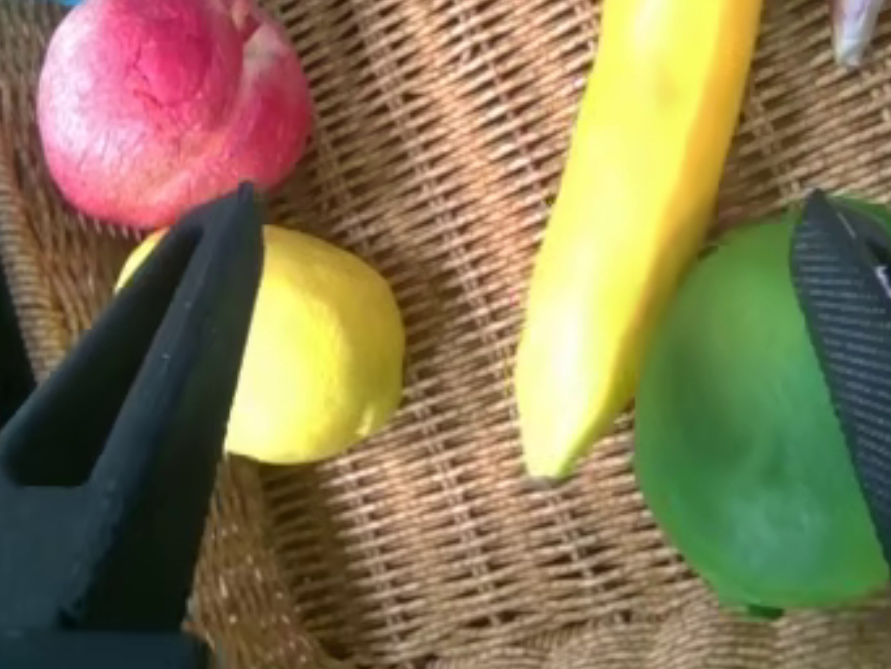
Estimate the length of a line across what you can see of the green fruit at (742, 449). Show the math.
Physical size ≈ 6.9 cm
Opposite edges: (695, 265), (783, 607)
Size in the image = √((783 − 695)² + (607 − 265)²) = 353 px
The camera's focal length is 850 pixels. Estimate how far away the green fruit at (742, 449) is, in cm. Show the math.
Distance = focal length × physical size / size in the image = 850 × 6.9 / 353 = 16.6 cm
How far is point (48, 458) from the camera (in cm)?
8.2
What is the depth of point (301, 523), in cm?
26.3
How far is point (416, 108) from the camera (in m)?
0.247
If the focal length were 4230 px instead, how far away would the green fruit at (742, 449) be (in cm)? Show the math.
Distance = focal length × physical size / size in the image = 4230 × 6.9 / 353 = 82.7 cm
